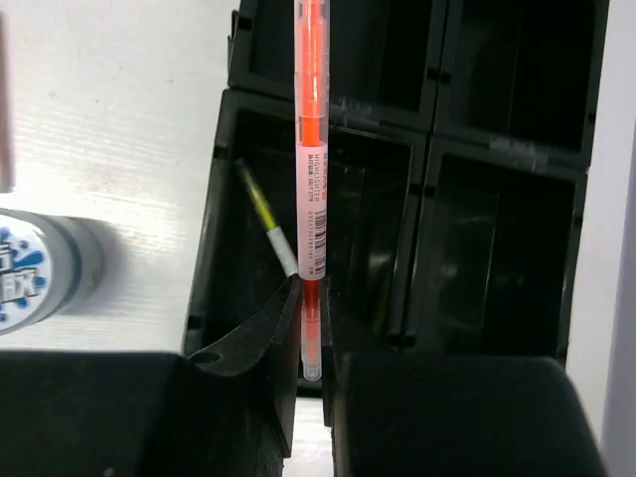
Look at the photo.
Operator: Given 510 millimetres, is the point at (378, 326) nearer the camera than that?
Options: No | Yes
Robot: Yes
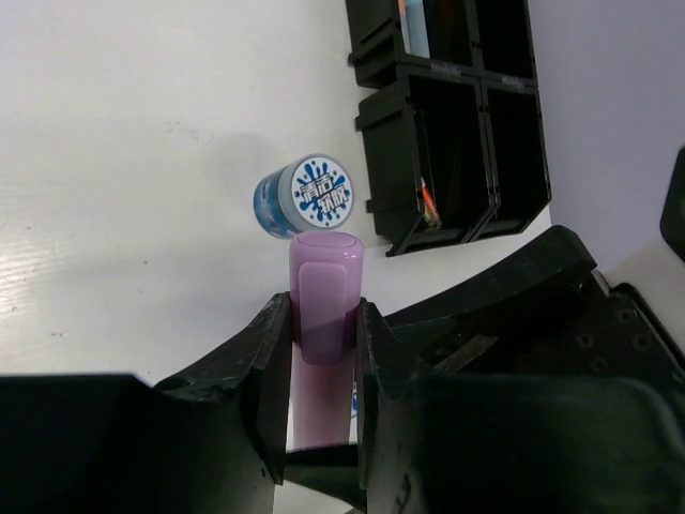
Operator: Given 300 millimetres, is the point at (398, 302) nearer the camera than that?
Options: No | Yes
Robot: No
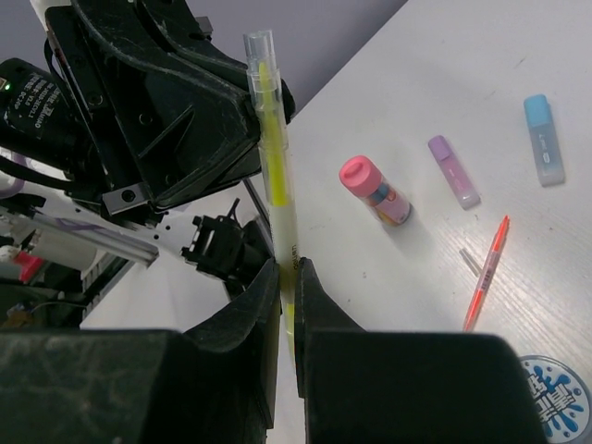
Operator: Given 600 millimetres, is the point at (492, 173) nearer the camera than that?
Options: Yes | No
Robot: Yes
